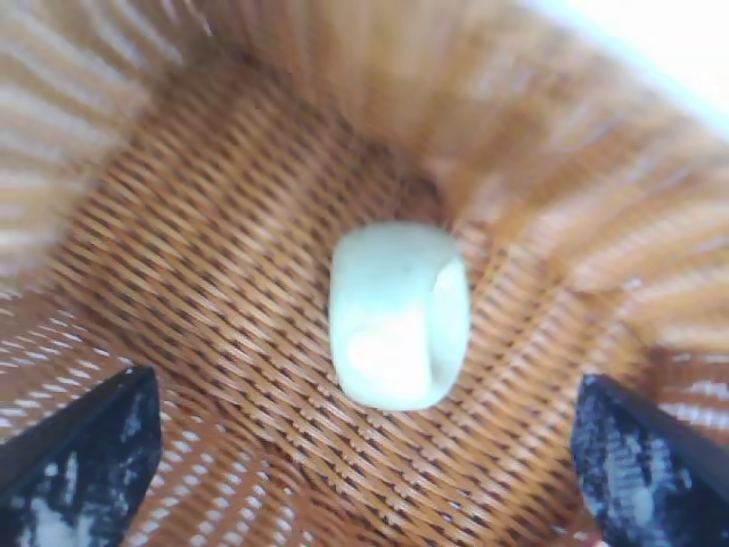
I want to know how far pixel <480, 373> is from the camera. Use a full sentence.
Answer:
The distance from the camera to pixel <480, 373> is 217 mm.
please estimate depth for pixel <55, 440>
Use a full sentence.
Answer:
Seen from the camera, pixel <55, 440> lies at a depth of 88 mm.
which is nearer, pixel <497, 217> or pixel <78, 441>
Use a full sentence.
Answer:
Comparing pixel <497, 217> with pixel <78, 441>, the nearer to the camera is pixel <78, 441>.
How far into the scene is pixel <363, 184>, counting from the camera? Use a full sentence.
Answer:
Pixel <363, 184> sits 218 mm from the camera.
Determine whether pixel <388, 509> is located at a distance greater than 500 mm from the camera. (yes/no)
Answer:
no
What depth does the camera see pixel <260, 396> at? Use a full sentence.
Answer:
Looking through the camera, pixel <260, 396> is about 219 mm away.
